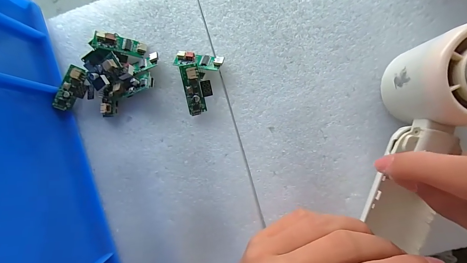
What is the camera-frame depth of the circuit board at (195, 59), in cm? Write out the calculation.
Edges: (175, 57), (222, 64)
Actual size across the line of sight ≈ 3.9 cm
Size in pixels = √((222 − 175)² + (64 − 57)²) = 48 px
Focal length ≈ 240 px
Depth = focal length × actual size / size in pixels = 240 × 3.9 / 48 = 19.5 cm
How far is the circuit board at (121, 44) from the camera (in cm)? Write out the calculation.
Edges: (92, 38), (147, 49)
Actual size across the line of sight ≈ 4.5 cm
Size in pixels = √((147 − 92)² + (49 − 38)²) = 56 px
Depth = focal length × actual size / size in pixels = 240 × 4.5 / 56 = 19.3 cm
